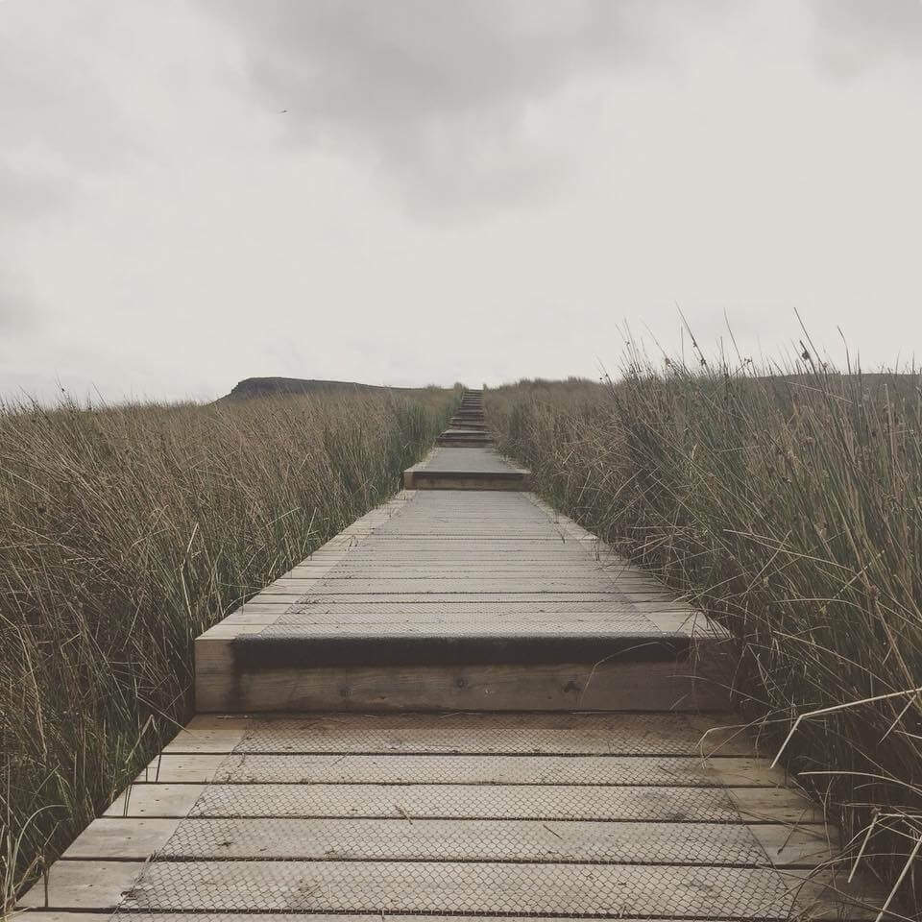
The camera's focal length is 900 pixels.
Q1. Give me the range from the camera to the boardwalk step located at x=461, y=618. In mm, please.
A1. 2046

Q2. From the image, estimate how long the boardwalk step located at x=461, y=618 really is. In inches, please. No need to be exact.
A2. 45

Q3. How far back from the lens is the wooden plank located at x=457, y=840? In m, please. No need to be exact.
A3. 1.46

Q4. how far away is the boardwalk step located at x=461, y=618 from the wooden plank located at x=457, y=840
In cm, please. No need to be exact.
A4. 64

